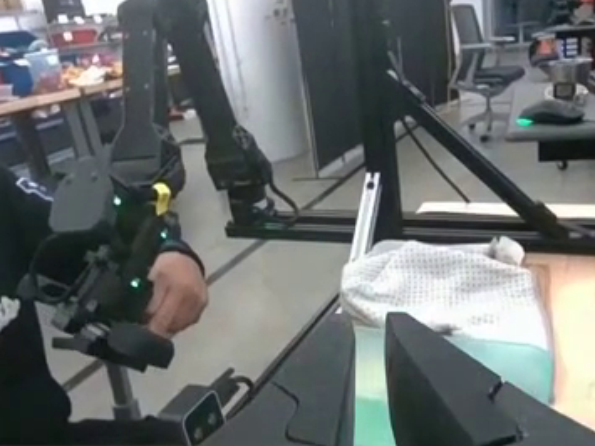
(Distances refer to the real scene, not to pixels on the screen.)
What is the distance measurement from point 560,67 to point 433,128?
710 mm

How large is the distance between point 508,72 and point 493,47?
0.897 feet

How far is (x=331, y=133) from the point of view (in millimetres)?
3612

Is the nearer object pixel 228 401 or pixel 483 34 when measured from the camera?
pixel 228 401

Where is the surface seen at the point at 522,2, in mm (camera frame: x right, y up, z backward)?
(1997, 1956, -4806)

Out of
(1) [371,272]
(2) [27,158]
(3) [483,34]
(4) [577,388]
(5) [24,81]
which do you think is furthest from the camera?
(3) [483,34]

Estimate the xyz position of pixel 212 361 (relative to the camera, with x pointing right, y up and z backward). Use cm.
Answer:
(-33.3, -54.3, -213.4)

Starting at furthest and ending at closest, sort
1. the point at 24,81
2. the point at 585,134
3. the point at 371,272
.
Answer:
the point at 24,81, the point at 585,134, the point at 371,272

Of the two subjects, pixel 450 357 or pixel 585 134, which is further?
pixel 585 134

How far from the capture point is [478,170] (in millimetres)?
680

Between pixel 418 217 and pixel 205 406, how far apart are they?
1.584ft

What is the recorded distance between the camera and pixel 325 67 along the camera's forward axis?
3484 mm

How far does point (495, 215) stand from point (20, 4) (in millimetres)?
4271

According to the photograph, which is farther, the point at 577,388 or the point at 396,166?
the point at 396,166

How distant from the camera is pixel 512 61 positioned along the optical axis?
195.54 inches

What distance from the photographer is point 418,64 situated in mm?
4957

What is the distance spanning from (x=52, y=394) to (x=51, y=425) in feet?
0.105

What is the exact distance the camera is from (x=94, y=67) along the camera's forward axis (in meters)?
3.668

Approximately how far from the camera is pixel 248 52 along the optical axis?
4228 millimetres

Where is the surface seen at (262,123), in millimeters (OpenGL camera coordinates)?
(-277, 795, -4406)

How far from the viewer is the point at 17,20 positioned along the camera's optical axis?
4.006 m

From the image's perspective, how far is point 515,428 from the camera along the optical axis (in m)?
0.060

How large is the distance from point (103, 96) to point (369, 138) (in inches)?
123.83
